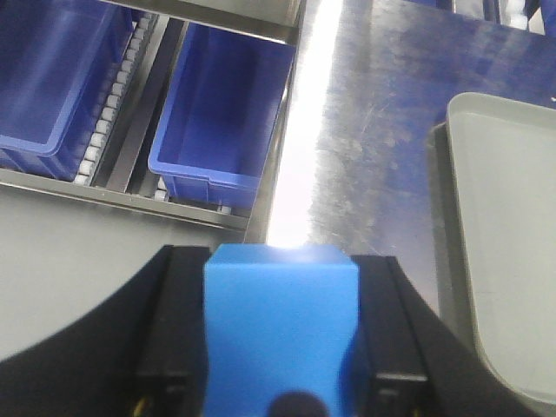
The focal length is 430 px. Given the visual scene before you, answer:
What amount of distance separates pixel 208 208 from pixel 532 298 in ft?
2.269

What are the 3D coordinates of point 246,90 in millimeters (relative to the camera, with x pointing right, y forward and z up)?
(-59, 1028, 233)

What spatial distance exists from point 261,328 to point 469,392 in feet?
0.130

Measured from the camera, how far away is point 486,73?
1.368 ft

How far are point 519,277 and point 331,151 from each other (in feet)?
0.516

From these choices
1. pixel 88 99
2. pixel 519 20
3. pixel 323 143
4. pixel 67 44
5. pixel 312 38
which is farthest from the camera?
pixel 67 44

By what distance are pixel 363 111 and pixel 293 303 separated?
30.0 cm

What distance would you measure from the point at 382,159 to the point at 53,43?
93.3cm

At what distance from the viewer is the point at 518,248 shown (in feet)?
1.024

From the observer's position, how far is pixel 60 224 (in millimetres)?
1047

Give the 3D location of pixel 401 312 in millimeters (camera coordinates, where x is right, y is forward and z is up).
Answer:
(27, 91, -26)

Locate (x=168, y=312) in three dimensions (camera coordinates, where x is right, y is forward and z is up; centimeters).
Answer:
(-2.1, 8.7, -2.5)

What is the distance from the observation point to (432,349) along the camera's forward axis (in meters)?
0.078

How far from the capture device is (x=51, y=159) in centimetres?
77.4

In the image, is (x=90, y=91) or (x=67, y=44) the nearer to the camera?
(x=90, y=91)

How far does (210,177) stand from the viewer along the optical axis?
0.744 meters

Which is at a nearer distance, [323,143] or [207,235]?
[323,143]

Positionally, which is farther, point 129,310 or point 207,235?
point 207,235

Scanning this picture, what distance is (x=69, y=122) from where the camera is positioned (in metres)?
0.777

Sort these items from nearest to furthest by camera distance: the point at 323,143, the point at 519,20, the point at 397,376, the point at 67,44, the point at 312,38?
the point at 397,376 < the point at 323,143 < the point at 312,38 < the point at 519,20 < the point at 67,44

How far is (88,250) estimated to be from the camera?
1025mm

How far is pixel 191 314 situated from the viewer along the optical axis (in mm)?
88

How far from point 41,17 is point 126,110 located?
1.014 ft
